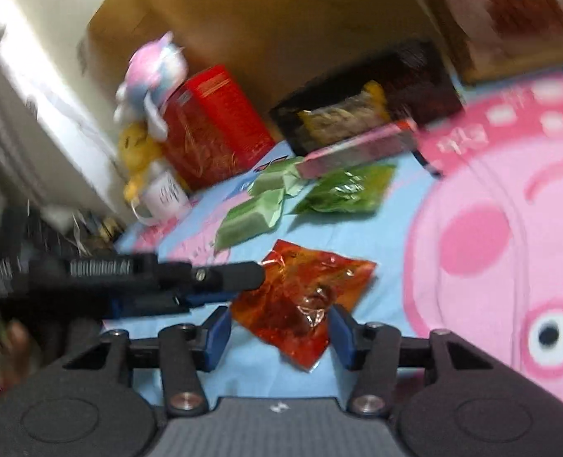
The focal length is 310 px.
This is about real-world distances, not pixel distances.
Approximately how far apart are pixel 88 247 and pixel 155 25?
0.665 metres

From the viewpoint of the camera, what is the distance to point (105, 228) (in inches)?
32.31

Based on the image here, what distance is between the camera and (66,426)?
39mm

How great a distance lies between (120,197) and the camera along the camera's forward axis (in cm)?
86.7

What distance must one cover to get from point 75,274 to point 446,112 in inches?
12.91

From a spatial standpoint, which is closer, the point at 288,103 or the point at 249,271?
the point at 249,271

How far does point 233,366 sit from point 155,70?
0.531 metres

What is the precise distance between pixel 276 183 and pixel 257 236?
0.074 meters

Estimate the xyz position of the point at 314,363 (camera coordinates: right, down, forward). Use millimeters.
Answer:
(17, 68, 145)

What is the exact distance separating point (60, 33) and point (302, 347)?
1.029 metres

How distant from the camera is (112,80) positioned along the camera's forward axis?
667mm

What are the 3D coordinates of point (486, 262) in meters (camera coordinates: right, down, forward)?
(0.101, 0.015, 0.127)

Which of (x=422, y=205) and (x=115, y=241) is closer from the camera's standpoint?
(x=422, y=205)

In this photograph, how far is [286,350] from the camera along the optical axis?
0.511 feet

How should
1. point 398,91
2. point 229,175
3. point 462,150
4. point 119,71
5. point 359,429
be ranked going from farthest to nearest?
point 119,71 > point 229,175 > point 398,91 > point 462,150 > point 359,429

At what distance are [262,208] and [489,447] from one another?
10.82 inches

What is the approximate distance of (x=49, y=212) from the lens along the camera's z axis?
0.795m

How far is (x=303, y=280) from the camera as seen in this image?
6.58 inches

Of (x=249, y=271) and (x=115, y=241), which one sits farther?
(x=115, y=241)

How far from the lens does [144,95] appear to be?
49.7cm

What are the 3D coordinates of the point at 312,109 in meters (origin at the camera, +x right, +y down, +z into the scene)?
(0.032, -0.127, 0.310)

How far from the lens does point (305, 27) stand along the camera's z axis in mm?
434

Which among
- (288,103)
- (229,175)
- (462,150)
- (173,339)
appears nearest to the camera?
(173,339)
